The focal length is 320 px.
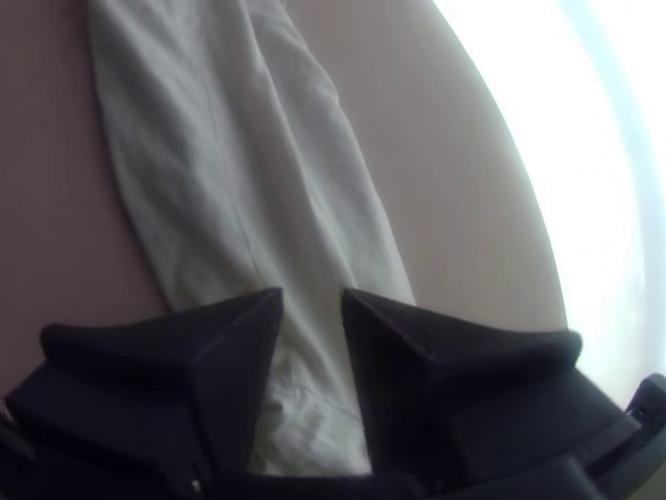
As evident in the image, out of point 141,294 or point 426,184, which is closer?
point 141,294

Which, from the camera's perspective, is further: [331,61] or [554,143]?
[554,143]

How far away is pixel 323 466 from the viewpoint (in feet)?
0.470

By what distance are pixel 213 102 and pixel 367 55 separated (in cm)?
15.1

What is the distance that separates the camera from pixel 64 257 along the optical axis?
0.127m

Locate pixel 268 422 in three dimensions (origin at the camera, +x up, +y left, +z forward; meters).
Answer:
(-0.084, 0.029, 0.135)

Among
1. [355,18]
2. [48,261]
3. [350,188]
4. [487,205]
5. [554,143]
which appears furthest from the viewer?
[554,143]

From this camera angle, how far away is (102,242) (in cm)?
13.9

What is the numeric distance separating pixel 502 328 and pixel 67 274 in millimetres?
368

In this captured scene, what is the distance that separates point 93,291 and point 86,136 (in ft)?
0.293

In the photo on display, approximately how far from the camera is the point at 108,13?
11.9 centimetres

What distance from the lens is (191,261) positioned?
0.483ft

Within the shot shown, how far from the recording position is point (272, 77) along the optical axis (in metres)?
0.188

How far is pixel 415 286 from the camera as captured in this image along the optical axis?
9.38 inches

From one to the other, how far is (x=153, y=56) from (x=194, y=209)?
100 millimetres

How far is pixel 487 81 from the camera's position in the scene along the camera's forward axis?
0.332 meters

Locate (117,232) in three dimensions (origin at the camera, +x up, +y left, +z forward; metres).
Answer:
(0.006, 0.116, 0.144)

